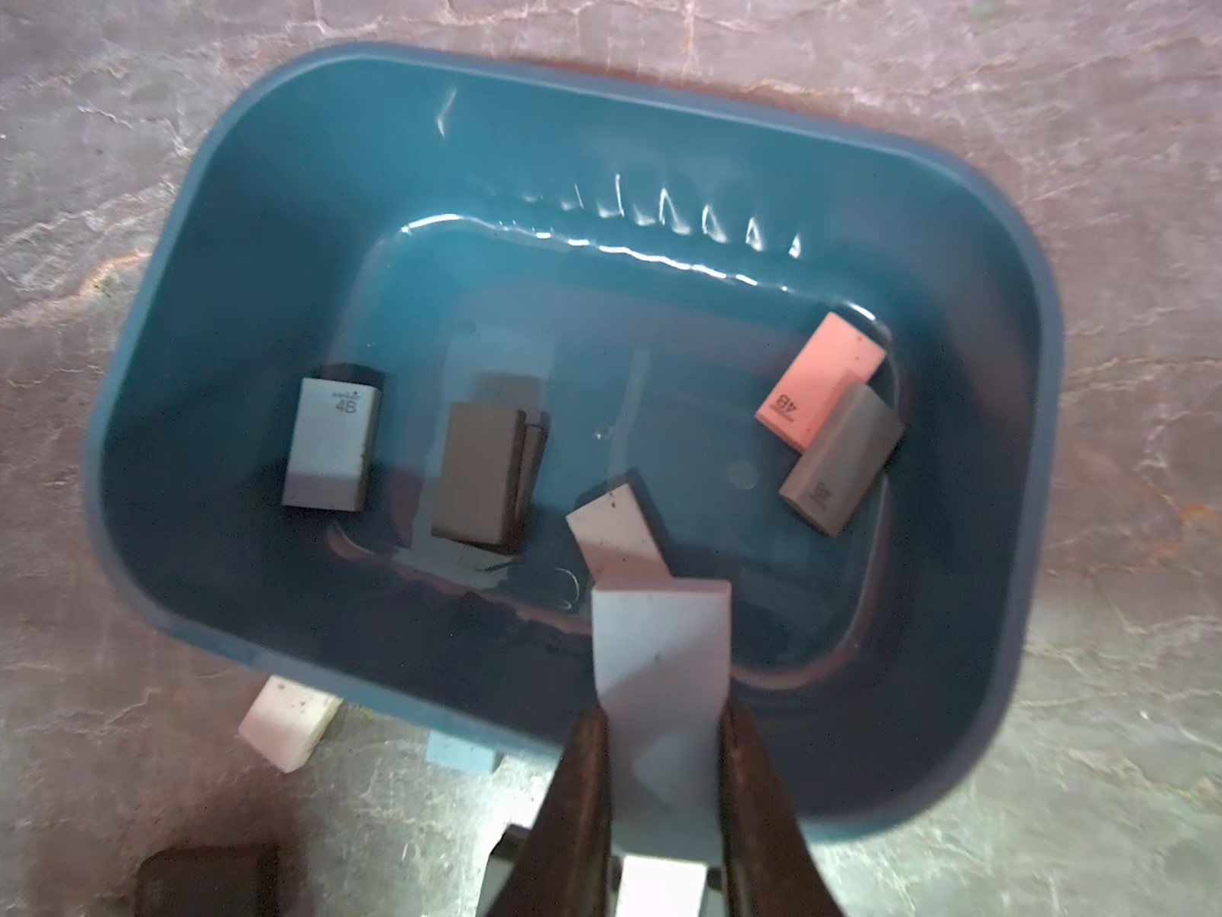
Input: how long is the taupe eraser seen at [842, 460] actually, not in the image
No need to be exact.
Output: 5 centimetres
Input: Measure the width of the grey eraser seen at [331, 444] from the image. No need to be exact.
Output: 3 centimetres
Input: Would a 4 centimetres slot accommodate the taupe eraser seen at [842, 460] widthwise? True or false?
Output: true
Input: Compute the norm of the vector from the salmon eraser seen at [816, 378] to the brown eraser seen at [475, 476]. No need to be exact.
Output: 12 centimetres
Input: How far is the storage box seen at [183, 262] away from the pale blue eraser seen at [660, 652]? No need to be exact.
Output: 17 centimetres
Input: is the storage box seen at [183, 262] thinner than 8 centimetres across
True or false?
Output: false
